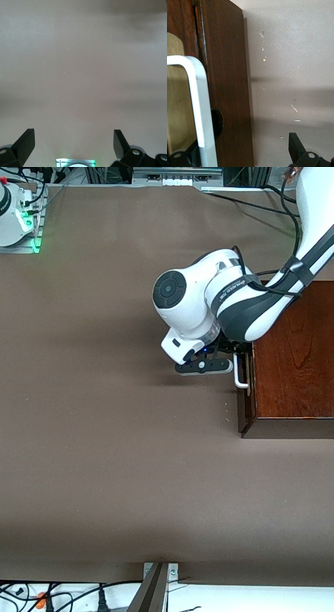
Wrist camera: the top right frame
**the spot at <322, 11> vs the white handle at <198, 104>, which is further away**
spot at <322, 11>

**the spot at <284, 79> vs the spot at <196, 126>, which is further away**
spot at <284, 79>

**the spot at <299, 32> vs the spot at <262, 70>, which is further away**
spot at <262, 70>

**the spot at <214, 6> vs the spot at <189, 123>, which is further away**
spot at <214, 6>

**How far is the white handle at <198, 104> from the spot at <262, 70>? In centimetres, please. Number only.**
15.8

